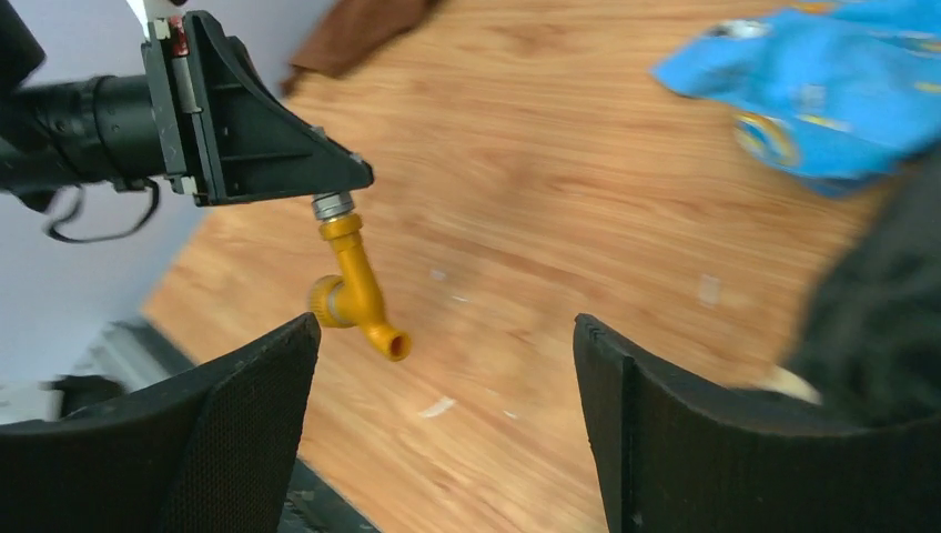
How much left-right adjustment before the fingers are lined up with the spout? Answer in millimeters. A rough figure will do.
Left 70 millimeters
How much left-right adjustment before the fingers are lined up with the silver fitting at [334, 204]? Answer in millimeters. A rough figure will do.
Left 74 millimeters
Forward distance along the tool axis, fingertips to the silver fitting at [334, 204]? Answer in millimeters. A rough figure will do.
131 millimeters
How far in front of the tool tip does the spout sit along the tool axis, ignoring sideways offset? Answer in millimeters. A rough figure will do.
96 millimeters
